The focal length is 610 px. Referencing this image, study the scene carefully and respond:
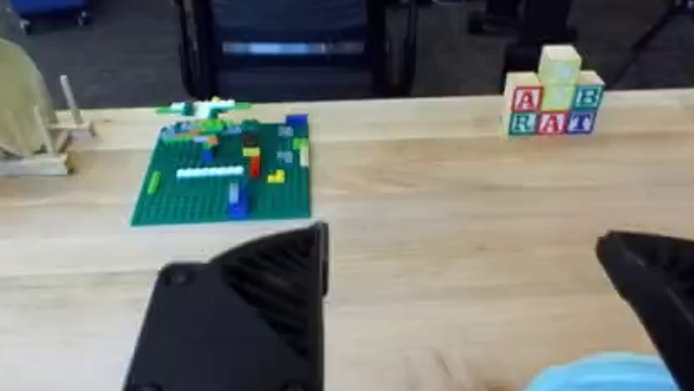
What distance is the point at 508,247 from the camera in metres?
0.505

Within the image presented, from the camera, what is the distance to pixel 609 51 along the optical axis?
2563 mm

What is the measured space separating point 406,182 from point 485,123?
13.5 centimetres

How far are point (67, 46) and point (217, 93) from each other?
1729 millimetres

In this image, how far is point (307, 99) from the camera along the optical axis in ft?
4.870

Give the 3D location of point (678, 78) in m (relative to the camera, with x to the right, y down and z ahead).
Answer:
(1.286, -0.457, 2.406)

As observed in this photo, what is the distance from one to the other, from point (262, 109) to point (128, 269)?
24.8 cm

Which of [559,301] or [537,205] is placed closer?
[559,301]

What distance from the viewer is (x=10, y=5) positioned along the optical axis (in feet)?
10.509

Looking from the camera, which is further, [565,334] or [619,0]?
[619,0]

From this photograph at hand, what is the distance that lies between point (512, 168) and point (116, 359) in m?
0.385

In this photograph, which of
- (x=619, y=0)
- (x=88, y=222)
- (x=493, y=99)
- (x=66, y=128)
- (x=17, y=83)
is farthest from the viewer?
(x=619, y=0)

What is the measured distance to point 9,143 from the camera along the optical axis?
555 millimetres

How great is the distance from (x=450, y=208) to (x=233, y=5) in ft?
3.530

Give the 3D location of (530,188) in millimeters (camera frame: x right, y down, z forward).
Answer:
(168, -6, 566)

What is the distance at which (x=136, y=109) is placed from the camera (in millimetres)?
674

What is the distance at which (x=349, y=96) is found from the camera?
1484mm

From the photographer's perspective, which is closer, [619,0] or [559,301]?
[559,301]

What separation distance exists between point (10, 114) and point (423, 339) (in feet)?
1.387

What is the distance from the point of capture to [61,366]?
41.3 centimetres

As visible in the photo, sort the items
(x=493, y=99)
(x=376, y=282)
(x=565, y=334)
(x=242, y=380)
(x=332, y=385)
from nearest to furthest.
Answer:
(x=242, y=380)
(x=332, y=385)
(x=565, y=334)
(x=376, y=282)
(x=493, y=99)

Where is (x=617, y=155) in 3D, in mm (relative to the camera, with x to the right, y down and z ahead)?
(266, -40, 609)

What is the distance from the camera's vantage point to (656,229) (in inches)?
20.71
